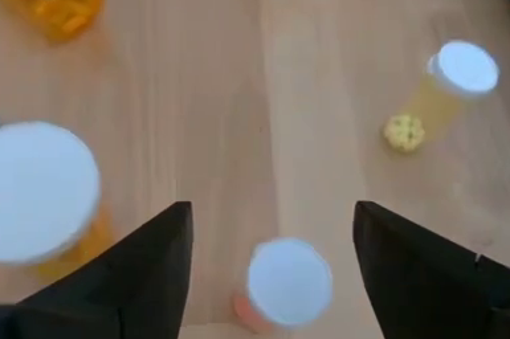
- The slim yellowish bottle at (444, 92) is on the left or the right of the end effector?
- Right
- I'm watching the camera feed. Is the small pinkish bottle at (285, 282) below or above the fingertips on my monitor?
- Below
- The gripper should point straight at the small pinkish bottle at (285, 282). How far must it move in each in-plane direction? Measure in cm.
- 0.6 centimetres right, 2.8 centimetres down
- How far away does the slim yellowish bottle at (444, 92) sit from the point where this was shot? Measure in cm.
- 17.8 centimetres
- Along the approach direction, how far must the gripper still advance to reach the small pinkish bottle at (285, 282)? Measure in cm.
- 0.9 centimetres
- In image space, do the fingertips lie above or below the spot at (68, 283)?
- Above
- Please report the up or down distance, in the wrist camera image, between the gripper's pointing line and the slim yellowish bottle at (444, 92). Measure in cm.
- 1.4 centimetres up
